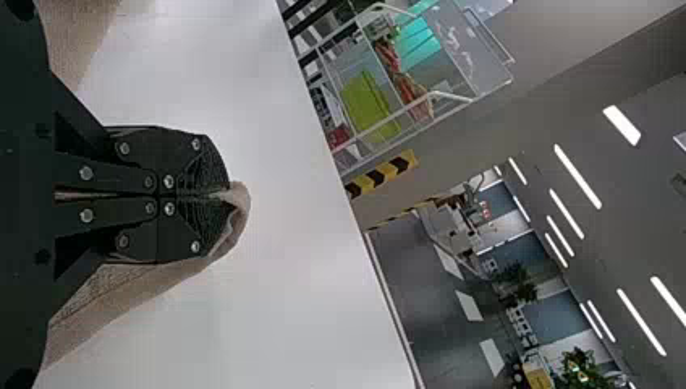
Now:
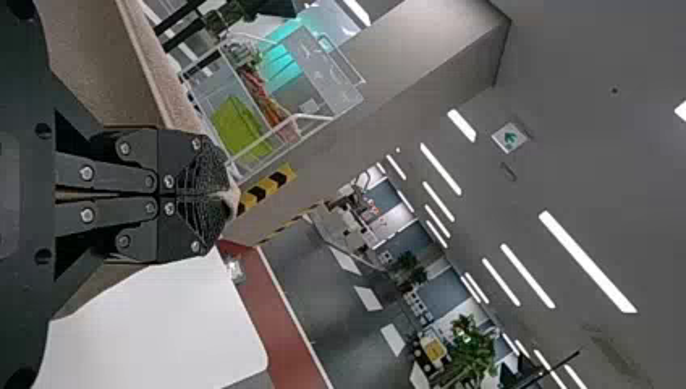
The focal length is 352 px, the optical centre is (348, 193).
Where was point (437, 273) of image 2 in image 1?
[550, 293]
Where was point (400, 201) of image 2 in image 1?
[515, 208]
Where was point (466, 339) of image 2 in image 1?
[583, 378]
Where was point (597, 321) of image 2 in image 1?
out of view
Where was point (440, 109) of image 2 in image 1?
[599, 102]
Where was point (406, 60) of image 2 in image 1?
[569, 37]
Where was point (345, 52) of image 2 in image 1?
[490, 28]
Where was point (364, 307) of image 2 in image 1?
[464, 314]
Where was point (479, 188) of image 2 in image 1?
[630, 204]
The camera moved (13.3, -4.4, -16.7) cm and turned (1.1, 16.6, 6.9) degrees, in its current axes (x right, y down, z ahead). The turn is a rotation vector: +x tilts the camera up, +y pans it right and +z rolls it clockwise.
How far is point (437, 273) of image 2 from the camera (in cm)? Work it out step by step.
Same point in image 1: (550, 293)
Lens distortion: small
Corrected for the turn = (550, 293) rotated by (-1.1, -16.6, -6.9) degrees = (441, 272)
Shift in x = 441 - 437 = 4 px, too small to triangulate
Estimated depth ≈ 974.3 cm
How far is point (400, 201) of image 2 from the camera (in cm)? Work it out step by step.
Same point in image 1: (515, 208)
Lens distortion: small
Corrected for the turn = (515, 208) rotated by (-1.1, -16.6, -6.9) degrees = (404, 201)
Shift in x = 404 - 400 = 4 px, too small to triangulate
Estimated depth ≈ 940.8 cm
